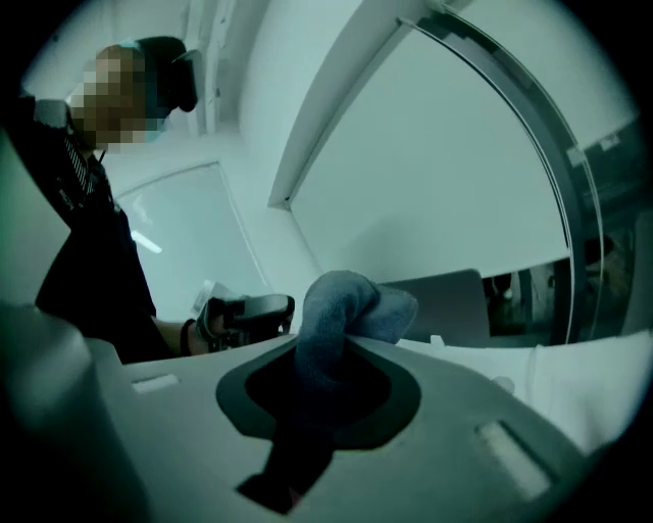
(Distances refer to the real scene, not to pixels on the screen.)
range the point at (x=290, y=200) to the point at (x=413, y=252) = 100 centimeters
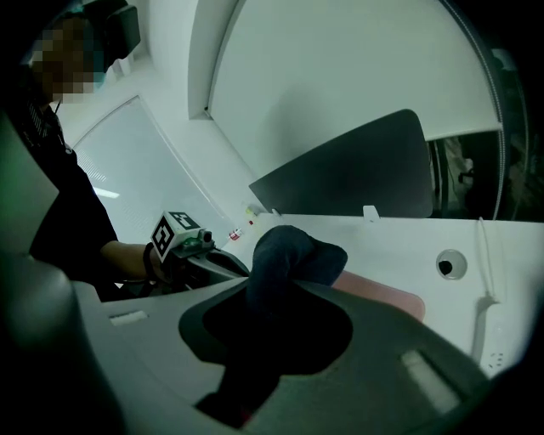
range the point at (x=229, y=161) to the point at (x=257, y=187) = 45 centimeters
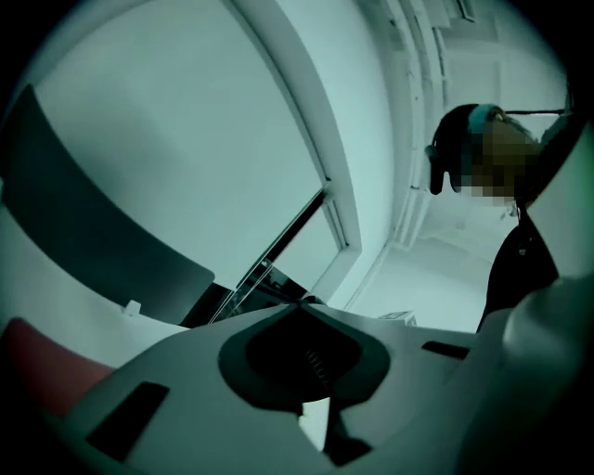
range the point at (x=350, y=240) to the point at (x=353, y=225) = 28 centimeters
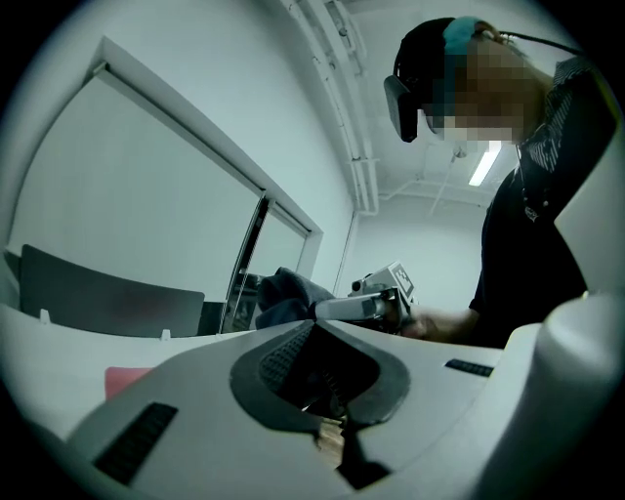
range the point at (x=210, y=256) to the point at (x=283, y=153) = 86 centimeters
